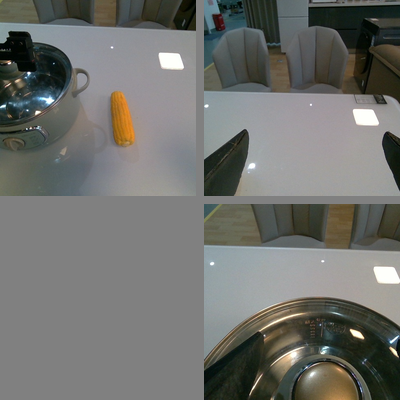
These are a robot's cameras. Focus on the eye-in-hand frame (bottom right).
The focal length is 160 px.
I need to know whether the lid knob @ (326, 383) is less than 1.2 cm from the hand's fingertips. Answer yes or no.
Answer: no
